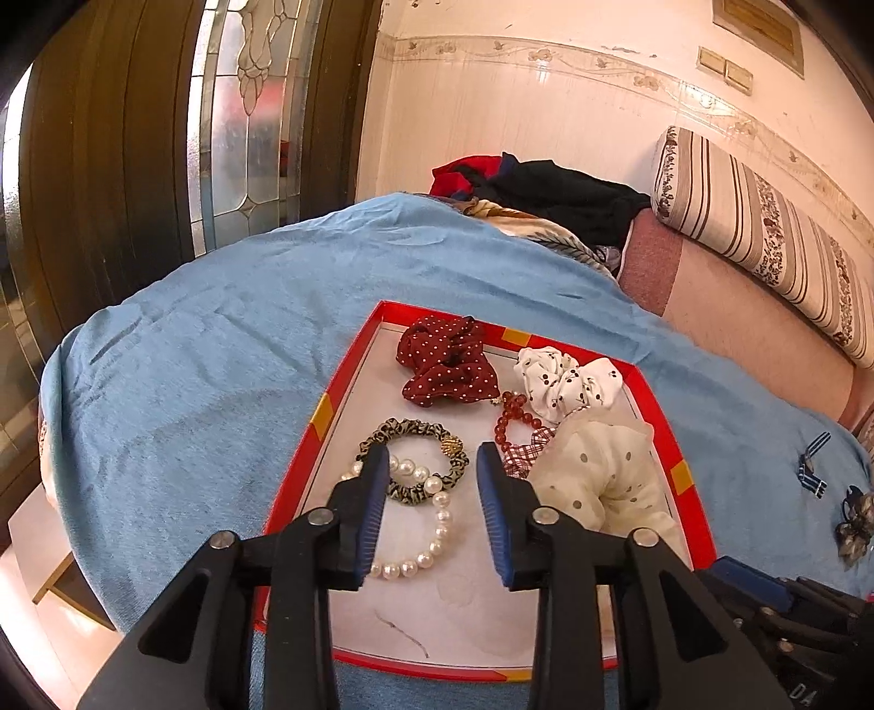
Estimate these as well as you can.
The dark red dotted scrunchie @ <444, 353> width in inches? Just the number.

2.3

Find the depth of the dark red dotted scrunchie @ <444, 353>. Answer in inches. Just the number.

9.3

Range to the blue cloth @ <180, 400> in inches? Just the number.

7.8

